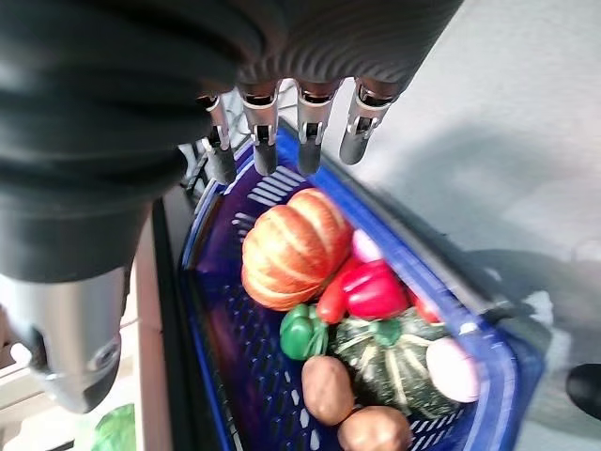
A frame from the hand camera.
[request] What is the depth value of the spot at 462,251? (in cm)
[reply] The camera is 50.3 cm from the spot at 462,251.
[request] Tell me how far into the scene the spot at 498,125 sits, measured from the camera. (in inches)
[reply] I'd estimate 19.8 in.
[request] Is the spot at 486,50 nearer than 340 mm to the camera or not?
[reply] No.
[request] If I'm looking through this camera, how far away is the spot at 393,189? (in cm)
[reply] Depth: 61.0 cm.
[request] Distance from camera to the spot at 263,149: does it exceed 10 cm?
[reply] Yes.
